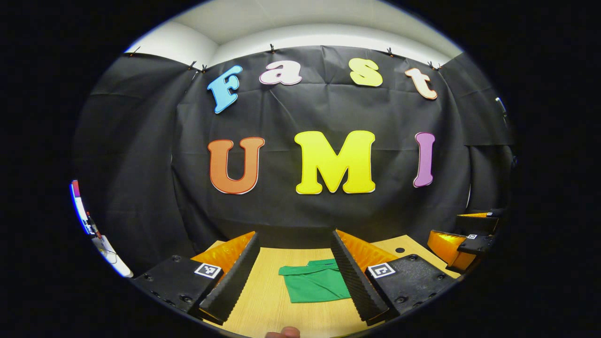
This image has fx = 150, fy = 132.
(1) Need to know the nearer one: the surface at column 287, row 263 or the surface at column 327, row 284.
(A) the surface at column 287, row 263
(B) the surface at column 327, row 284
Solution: B
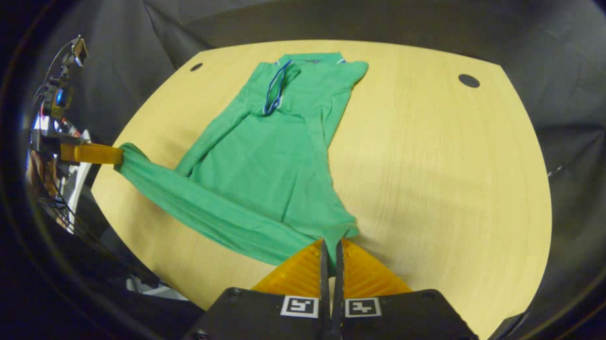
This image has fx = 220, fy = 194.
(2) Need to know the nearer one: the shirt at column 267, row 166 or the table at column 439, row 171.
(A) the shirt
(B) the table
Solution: B
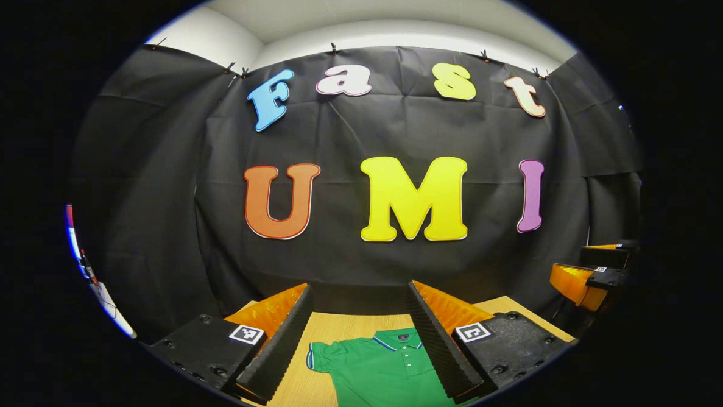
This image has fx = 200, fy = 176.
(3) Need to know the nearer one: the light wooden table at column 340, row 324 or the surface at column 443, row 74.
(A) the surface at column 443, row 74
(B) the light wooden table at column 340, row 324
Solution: B
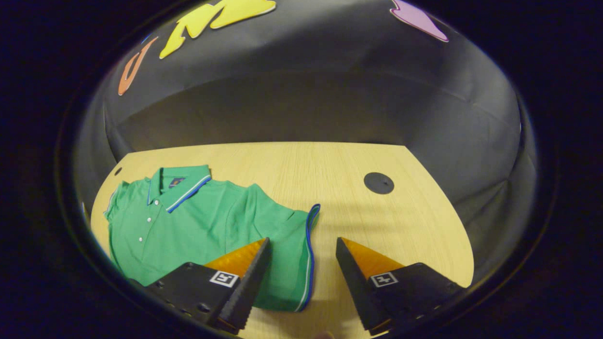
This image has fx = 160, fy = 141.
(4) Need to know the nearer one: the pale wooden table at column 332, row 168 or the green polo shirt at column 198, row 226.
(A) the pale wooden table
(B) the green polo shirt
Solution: B
